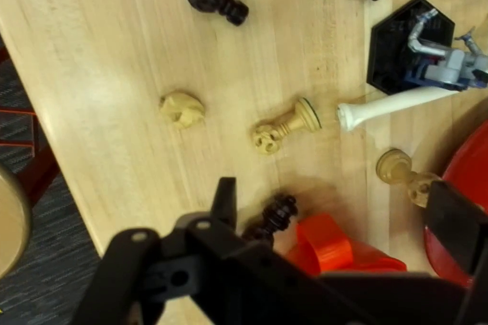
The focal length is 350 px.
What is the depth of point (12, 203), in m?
0.571
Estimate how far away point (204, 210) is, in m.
0.324
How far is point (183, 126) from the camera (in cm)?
27.4
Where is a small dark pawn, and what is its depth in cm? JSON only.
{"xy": [280, 211], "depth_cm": 31.8}
